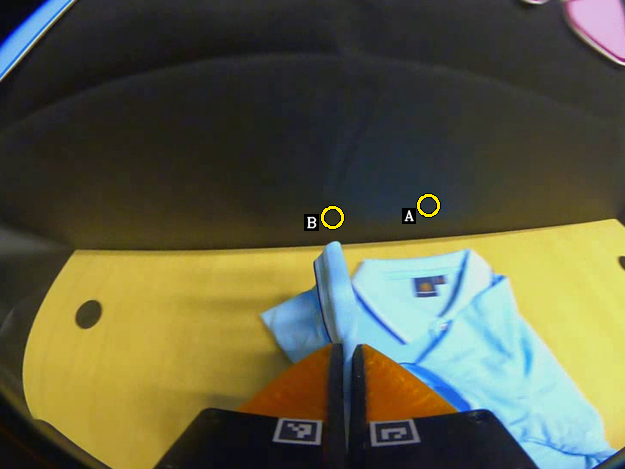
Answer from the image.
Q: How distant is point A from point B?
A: 0.104 m
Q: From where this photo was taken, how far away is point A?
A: 0.272 m
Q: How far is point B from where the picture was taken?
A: 0.284 m
